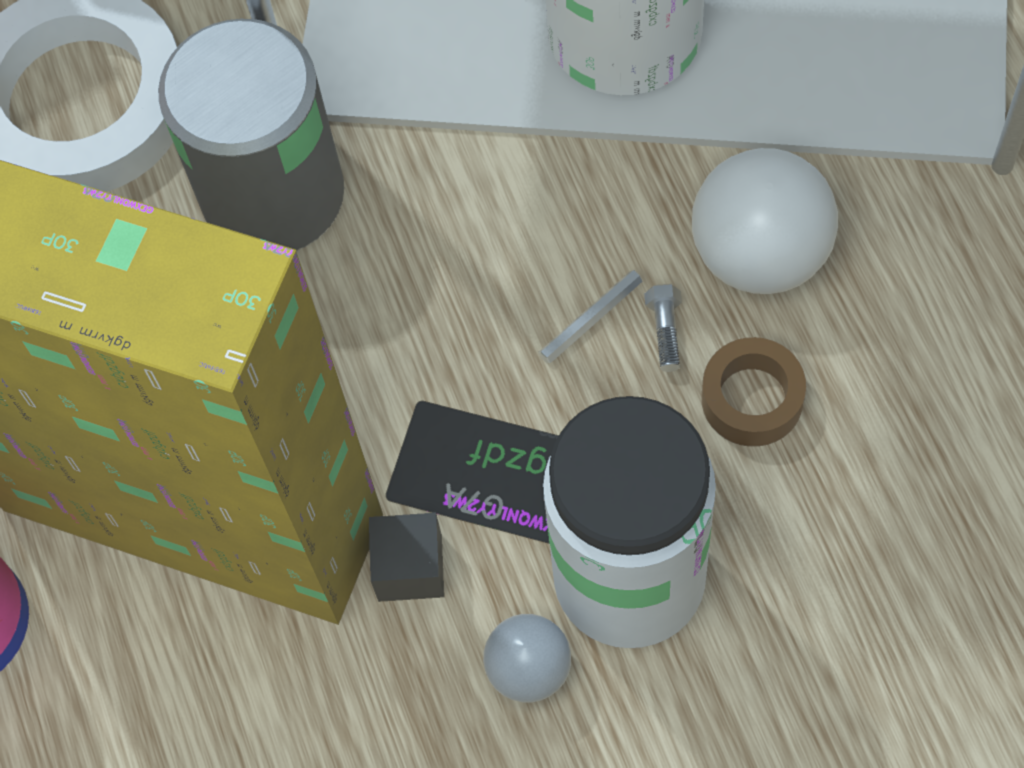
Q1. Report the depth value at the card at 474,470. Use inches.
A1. 38.5 inches

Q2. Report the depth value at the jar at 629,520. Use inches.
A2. 32.0 inches

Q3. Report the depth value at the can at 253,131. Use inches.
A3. 36.7 inches

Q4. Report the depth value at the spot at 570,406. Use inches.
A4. 39.0 inches

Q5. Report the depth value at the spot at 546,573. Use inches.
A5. 37.7 inches

